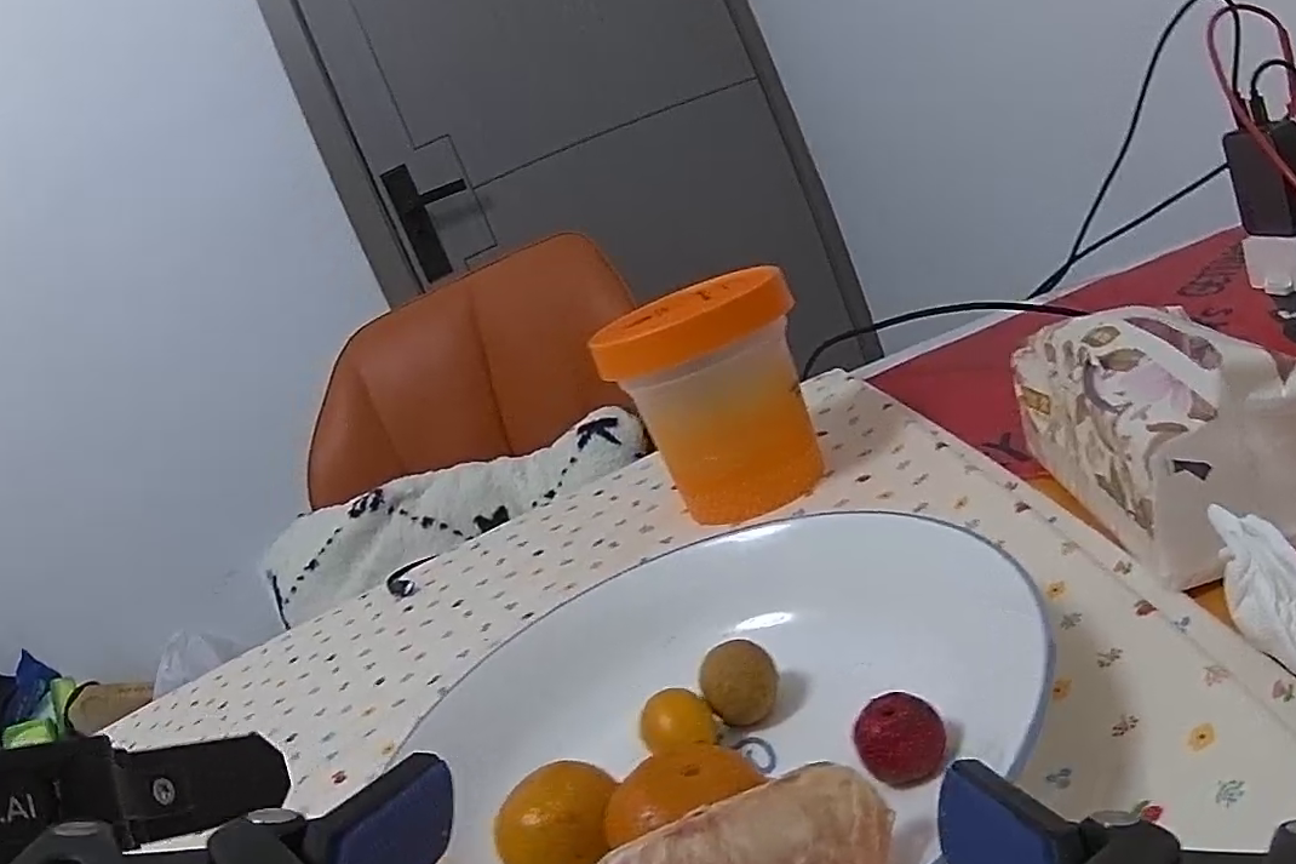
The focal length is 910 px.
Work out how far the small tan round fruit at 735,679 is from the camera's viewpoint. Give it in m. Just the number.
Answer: 0.269
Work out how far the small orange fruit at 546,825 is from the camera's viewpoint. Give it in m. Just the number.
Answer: 0.222
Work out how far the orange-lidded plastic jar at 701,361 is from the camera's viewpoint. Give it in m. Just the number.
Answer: 0.400
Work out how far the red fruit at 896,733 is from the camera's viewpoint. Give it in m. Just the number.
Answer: 0.220
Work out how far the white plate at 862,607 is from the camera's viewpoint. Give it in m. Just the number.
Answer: 0.286
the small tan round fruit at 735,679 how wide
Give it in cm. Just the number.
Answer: 2.3
